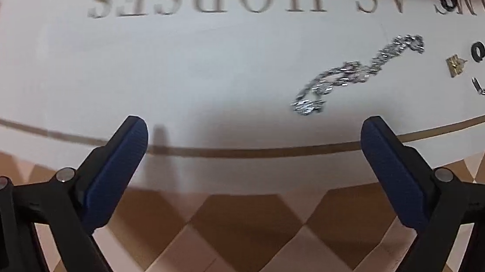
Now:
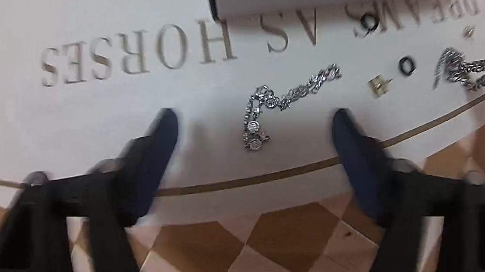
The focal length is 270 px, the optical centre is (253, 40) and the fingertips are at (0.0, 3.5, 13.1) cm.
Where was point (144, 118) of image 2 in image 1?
[212, 63]
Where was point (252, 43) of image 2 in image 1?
out of view
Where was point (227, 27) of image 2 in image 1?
out of view
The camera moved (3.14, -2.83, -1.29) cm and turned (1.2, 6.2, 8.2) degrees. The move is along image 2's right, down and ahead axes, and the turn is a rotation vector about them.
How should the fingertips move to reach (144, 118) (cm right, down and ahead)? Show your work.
In image 1: (212, 63)
Lens distortion: too large to triangulate
Estimated depth ≈ 14.7 cm
Right of the camera ≈ -6.5 cm
Down from the camera ≈ 4.7 cm
Offset = (right, down, depth) − fingertips = (-6.5, 4.7, 14.7) − (0.0, 3.5, 13.1) = (-6.5, 1.2, 1.6) cm
Would closing now pinch that exact spot? no
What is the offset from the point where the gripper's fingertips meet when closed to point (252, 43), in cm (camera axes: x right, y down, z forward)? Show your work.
In image 1: out of view, so can't triangulate
Estimated depth ≈ 16.5 cm
Right of the camera = (x − centre x) × depth / focal length = (252 − 253) × 16.5 / 270 = -0.1 cm
Down from the camera = (y − centre y) × depth / focal length = (43 − 40) × 16.5 / 270 = 0.2 cm
Offset = (right, down, depth) − fingertips = (-0.1, 0.2, 16.5) − (0.0, 3.5, 13.1) = (-0.1, -3.3, 3.4) cm
Would closing now pinch that exact spot? no
